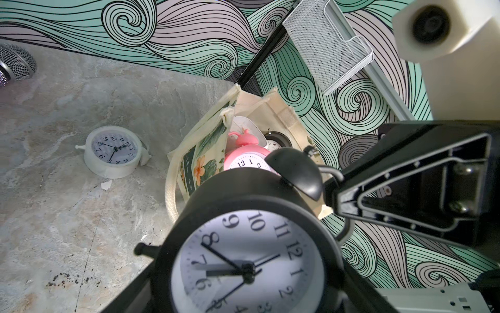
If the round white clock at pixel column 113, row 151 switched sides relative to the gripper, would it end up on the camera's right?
Yes

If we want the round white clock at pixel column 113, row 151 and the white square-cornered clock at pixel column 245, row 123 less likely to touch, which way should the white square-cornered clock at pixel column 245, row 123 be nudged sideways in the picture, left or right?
Right

